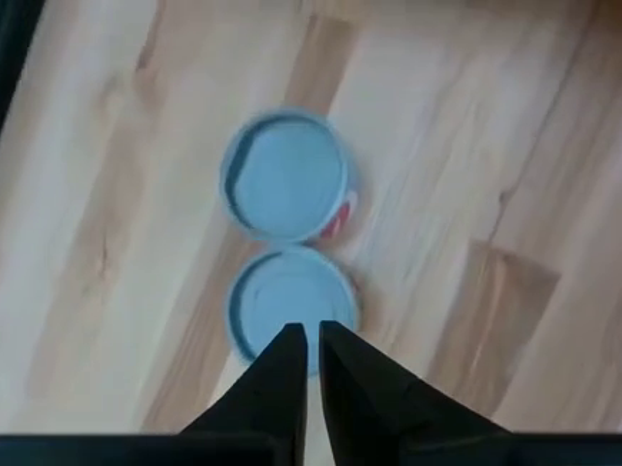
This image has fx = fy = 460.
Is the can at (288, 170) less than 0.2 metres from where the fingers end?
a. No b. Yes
b.

